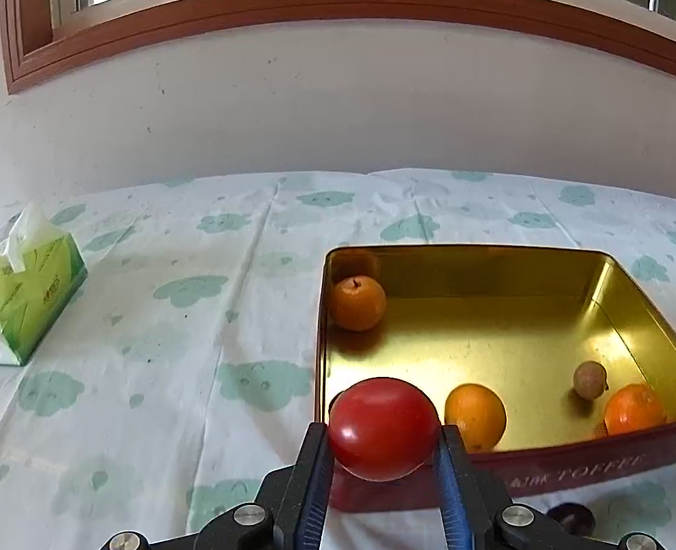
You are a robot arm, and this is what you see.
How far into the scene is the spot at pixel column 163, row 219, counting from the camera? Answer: about 48.3 centimetres
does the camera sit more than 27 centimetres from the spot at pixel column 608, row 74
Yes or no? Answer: yes
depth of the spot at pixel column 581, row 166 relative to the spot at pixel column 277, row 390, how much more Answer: about 38.6 centimetres
